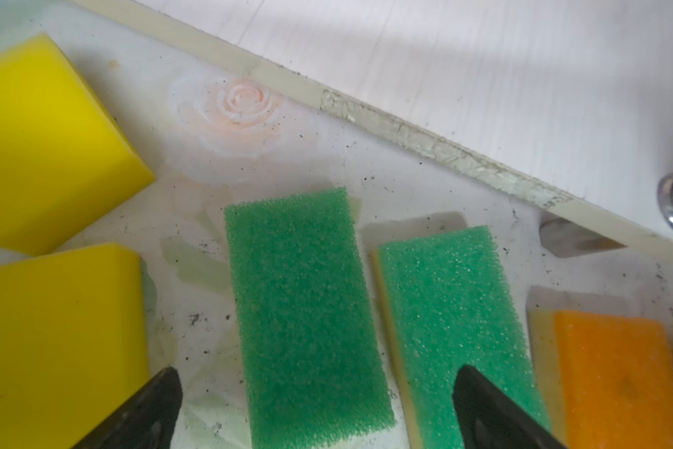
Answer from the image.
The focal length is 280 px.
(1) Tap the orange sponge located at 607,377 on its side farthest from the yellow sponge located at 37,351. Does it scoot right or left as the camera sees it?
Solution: left
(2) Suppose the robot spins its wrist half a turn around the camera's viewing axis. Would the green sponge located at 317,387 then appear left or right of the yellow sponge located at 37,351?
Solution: left
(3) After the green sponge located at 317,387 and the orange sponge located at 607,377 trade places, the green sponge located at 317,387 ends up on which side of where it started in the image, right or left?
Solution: right
